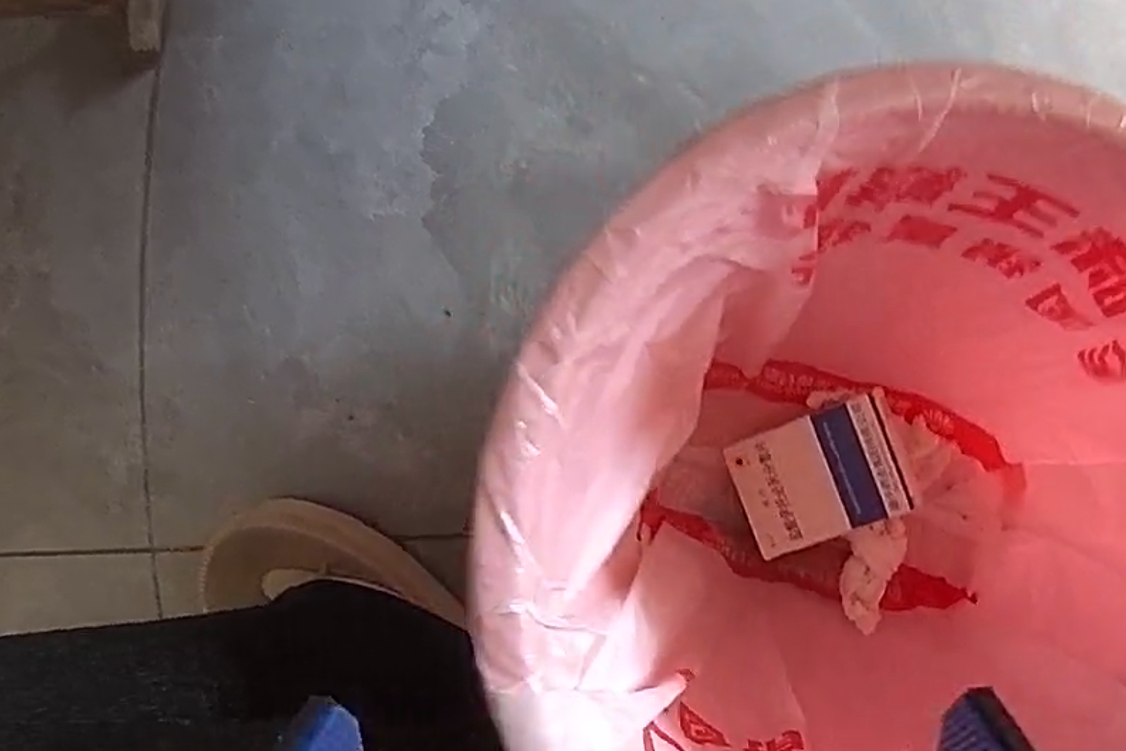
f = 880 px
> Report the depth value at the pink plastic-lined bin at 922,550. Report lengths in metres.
approximately 0.460 m
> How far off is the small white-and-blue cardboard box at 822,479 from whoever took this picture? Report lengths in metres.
approximately 0.421 m
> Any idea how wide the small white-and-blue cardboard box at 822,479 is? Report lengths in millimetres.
approximately 84 mm
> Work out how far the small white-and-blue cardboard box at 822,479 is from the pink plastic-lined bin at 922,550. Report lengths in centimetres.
approximately 8.4 cm
